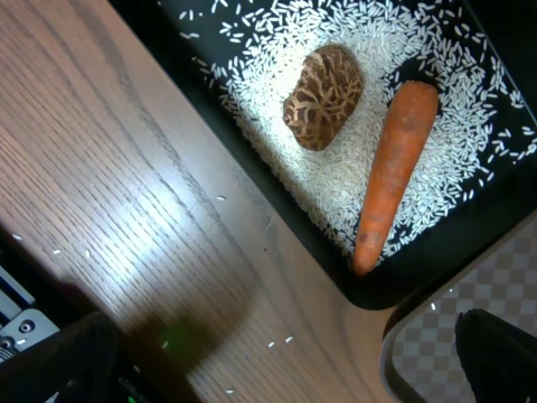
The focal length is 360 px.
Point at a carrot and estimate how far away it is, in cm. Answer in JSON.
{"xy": [414, 105], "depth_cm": 21.9}
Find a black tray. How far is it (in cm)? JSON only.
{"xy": [430, 261], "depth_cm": 25.9}
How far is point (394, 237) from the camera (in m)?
0.27
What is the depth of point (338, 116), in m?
0.23
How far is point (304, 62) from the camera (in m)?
0.23
